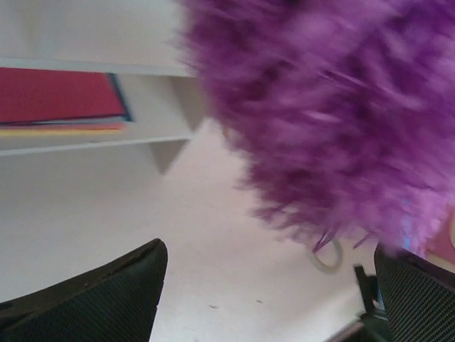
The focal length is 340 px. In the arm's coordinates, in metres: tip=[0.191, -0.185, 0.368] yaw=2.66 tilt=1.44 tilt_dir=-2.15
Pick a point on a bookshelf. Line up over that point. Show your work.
Bookshelf: at (125, 38)
Going straight down, the gripper lands at: (269, 246)
Gap right in the image ≈ -0.081 m
Gap up in the image ≈ 0.217 m
Image right, in the arm's axes = (cos(yaw), sin(yaw)) = (cos(2.66), sin(2.66)) = (-0.886, 0.463)
Image up, in the arm's axes = (-sin(yaw), cos(yaw)) = (-0.463, -0.886)
Move = gap right × image right + gap up × image up = -0.081 × (-0.886, 0.463) + 0.217 × (-0.463, -0.886) = (-0.029, -0.230) m
Goal = tip + move = (0.191, -0.185) + (-0.029, -0.230) = (0.162, -0.415) m
Length of the move = √((-0.029)² + (-0.230)²) = 0.232 m
Lined up to begin with (within 0.02 m)? 0.232 ≥ 0.02, so no
